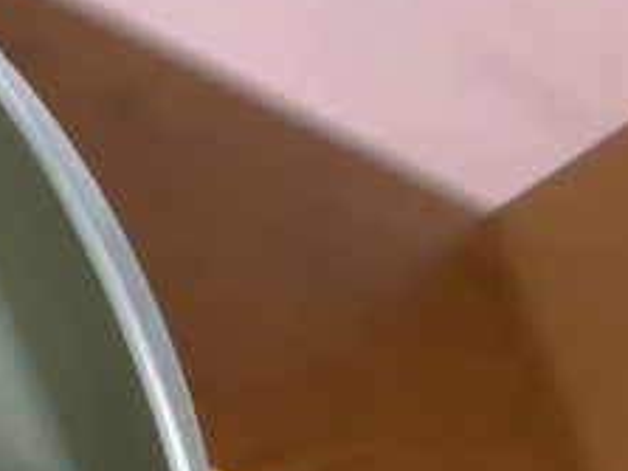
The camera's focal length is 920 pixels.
> what is distance of the spot at pixel (401, 229) to the camera
Give it in meters.
0.801m
> Is the spot at pixel (567, 184) less than 0.7m from the camera? Return a boolean.
false
> Okay, the spot at pixel (505, 252) versus the spot at pixel (378, 235): which one's closer to the camera?
the spot at pixel (378, 235)
